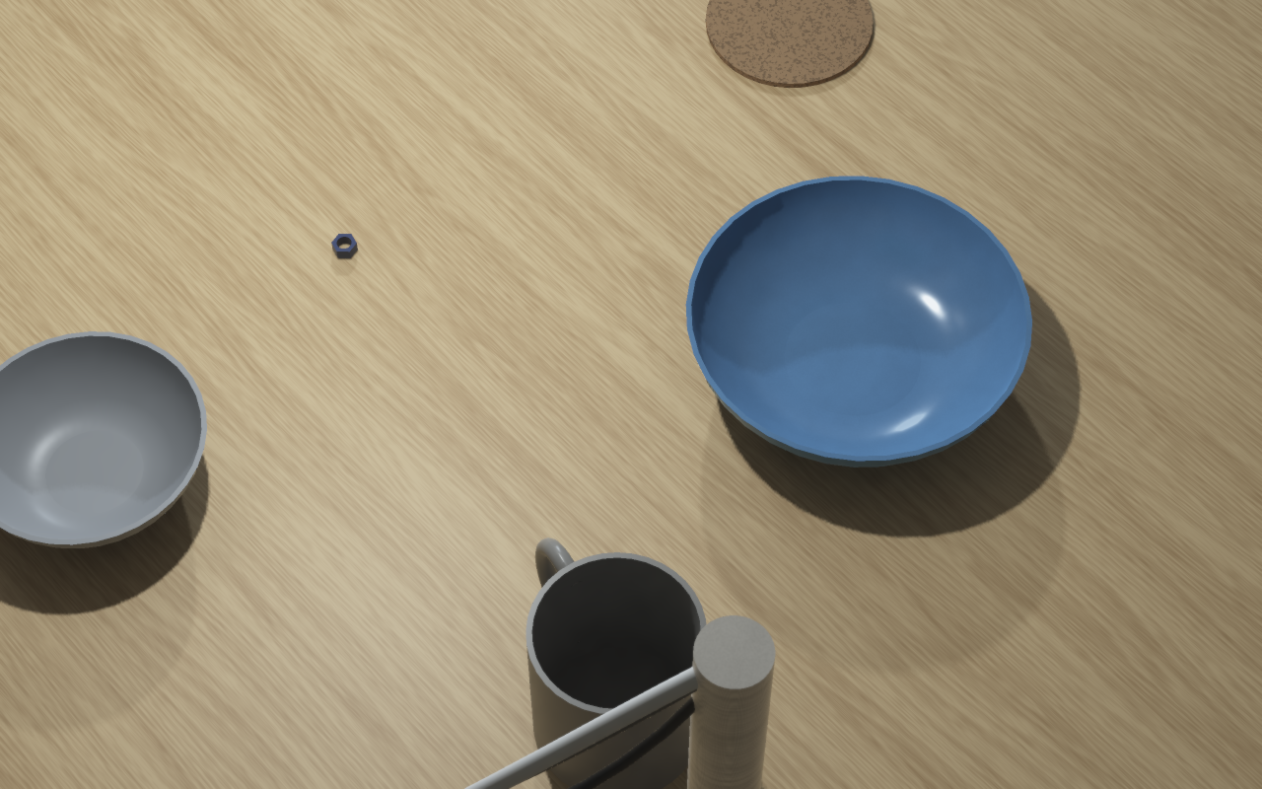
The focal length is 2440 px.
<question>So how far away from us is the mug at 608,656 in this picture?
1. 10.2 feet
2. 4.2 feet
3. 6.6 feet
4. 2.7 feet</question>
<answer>2</answer>
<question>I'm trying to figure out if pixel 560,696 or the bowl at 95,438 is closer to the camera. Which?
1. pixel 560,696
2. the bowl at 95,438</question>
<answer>1</answer>
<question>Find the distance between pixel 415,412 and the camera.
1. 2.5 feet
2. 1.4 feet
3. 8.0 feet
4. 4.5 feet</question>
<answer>4</answer>
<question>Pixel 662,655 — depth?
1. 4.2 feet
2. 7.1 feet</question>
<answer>1</answer>
